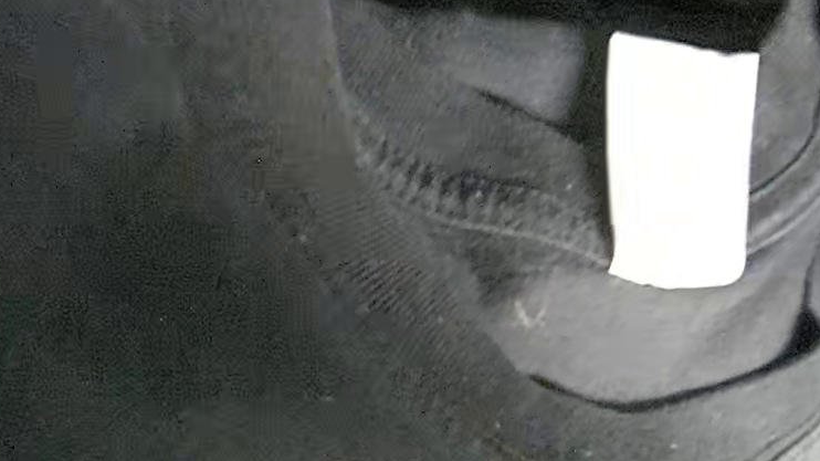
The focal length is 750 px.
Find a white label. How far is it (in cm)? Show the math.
Pixel: (681, 93)
Endpoints: (668, 288), (684, 45)
Apparent span = sqrt((684 - 668)^2 + (288 - 45)^2) = 244 px
Actual span ≈ 4.8 cm
Depth = focal length * actual span / apparent span = 750 * 4.8 / 244 = 14.8 cm
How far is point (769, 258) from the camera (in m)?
0.157
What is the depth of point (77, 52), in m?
0.089
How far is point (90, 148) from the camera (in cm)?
9.0
